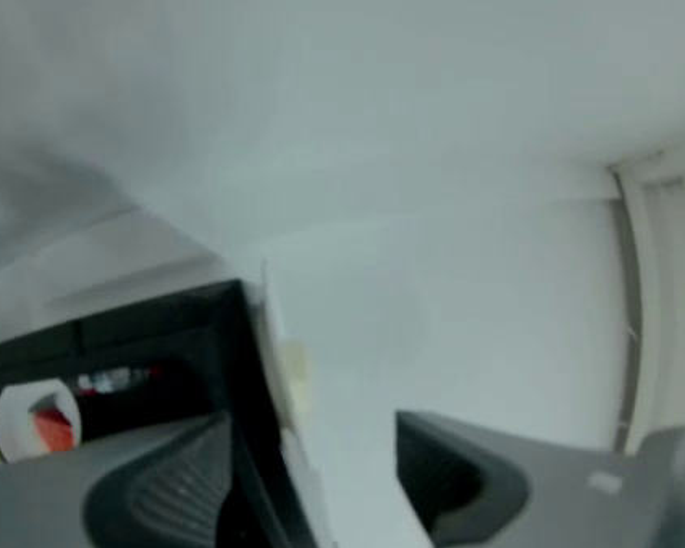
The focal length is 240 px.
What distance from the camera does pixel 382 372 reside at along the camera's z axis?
0.55m

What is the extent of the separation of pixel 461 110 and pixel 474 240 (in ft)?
1.13

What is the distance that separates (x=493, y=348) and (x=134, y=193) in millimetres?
982

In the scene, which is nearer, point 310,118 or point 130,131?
point 130,131

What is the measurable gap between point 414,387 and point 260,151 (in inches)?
25.14

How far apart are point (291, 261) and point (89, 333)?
43.9cm

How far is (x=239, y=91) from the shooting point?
11.08 inches

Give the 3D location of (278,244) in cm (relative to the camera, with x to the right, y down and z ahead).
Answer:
(-13.9, -6.5, 52.1)

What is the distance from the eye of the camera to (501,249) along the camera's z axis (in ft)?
2.22

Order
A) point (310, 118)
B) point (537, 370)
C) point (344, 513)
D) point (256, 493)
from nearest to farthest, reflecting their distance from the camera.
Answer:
point (256, 493) < point (310, 118) < point (344, 513) < point (537, 370)

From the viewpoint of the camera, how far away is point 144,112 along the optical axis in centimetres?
24.1

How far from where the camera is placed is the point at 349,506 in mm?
500

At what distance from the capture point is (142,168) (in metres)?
0.34

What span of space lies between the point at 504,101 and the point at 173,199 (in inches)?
28.69

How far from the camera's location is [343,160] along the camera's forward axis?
529 mm

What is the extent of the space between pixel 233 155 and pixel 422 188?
45.5cm

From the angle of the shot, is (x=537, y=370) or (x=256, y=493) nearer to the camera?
(x=256, y=493)

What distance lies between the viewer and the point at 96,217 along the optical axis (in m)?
0.39

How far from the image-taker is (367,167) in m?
0.57

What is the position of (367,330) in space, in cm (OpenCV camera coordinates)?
(5.9, 13.0, 55.5)

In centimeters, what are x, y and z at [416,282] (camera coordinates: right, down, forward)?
(18.2, 1.9, 59.7)

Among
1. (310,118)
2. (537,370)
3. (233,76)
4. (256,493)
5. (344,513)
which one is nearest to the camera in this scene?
(256,493)

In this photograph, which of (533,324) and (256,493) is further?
(533,324)
